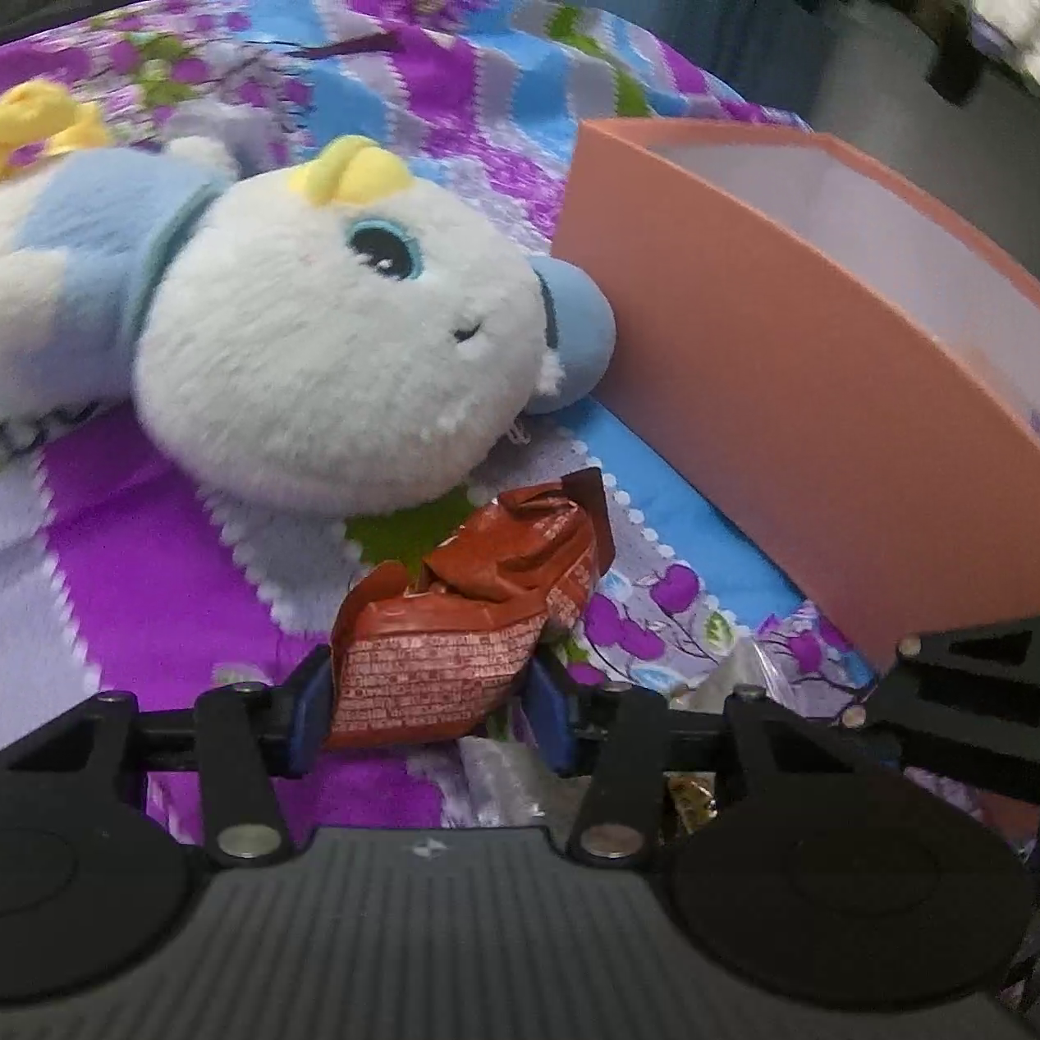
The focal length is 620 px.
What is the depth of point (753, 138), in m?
0.272
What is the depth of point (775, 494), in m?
0.209
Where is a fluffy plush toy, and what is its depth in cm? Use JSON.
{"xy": [344, 362], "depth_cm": 14.6}
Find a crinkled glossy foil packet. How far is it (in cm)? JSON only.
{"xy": [459, 641], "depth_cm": 14.0}
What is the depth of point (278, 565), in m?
0.197
